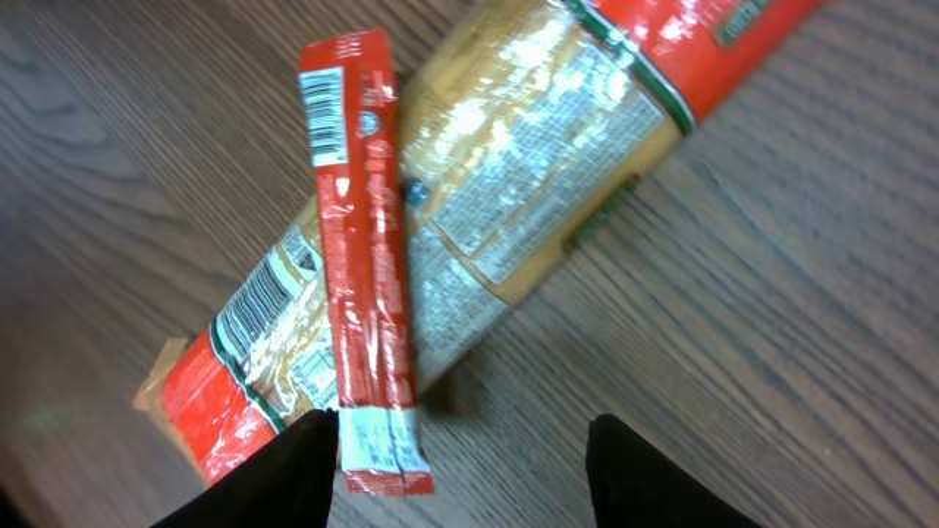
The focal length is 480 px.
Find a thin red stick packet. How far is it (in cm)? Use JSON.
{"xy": [346, 74], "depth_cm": 15.2}
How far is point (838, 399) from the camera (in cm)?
15.4
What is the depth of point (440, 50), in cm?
16.2
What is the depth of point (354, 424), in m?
0.160
